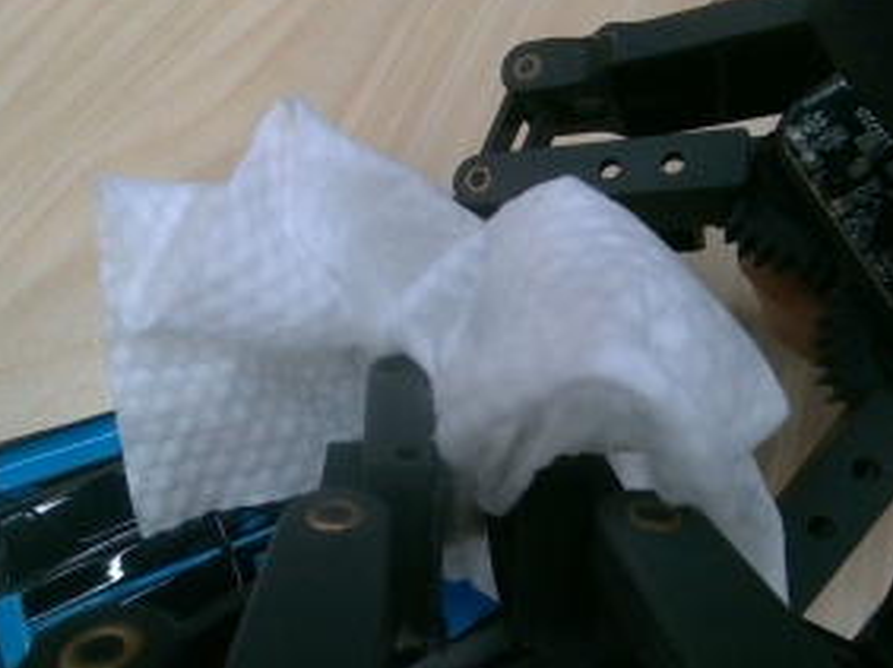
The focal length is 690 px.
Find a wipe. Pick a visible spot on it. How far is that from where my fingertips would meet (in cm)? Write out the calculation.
Where the fingertips would meet: pixel (448, 410), depth ≈ 11.4 cm
Wipe: pixel (311, 267), depth ≈ 10.2 cm
Ahead = object depth − fingertip depth = 10.2 − 11.4 = -1.2 cm
Right of the fingertips ≈ -2.1 cm
Down from the fingertips ≈ -2.2 cm
Total distance = √(ahead² + right² + down²) = √((-1.2)² + (-2.1)² + (-2.2)²) = 3.3 cm
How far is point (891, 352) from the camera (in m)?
0.098
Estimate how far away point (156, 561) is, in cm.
8.3
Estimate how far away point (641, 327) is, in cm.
8.2
